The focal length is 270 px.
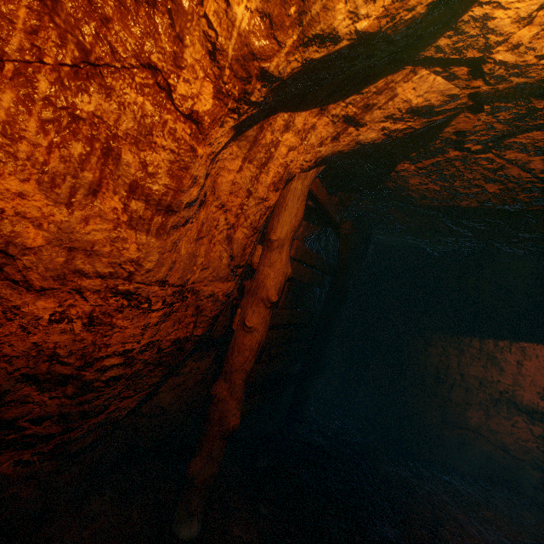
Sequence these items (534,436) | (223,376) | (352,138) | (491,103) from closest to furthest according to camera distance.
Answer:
(491,103) → (352,138) → (223,376) → (534,436)

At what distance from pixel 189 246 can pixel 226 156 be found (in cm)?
87

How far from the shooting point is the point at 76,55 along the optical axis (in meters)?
1.47

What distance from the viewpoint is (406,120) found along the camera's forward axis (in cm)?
227

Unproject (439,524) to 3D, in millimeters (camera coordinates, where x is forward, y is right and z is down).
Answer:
(3936, 2429, 3659)

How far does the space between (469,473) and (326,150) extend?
735 centimetres

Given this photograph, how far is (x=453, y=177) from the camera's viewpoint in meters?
3.08

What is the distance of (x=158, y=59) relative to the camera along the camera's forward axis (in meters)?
1.61

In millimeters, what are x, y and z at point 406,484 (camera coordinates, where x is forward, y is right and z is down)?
(4586, 2271, 3590)

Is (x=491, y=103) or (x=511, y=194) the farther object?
(x=511, y=194)

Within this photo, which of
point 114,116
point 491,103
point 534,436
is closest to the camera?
point 114,116

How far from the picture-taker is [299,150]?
255 cm

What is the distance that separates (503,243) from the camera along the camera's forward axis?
4.43m

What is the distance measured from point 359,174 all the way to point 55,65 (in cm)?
349

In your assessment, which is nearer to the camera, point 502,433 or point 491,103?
point 491,103

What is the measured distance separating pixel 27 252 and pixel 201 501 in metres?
2.89

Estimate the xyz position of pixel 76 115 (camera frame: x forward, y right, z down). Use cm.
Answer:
(158, -114, -91)

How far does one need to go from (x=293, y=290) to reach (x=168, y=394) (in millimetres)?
2633

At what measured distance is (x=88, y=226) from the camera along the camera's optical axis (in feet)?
6.00

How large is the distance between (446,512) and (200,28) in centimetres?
661

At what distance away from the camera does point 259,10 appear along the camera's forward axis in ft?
4.84

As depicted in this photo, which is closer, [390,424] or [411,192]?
[411,192]

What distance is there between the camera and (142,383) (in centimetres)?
276
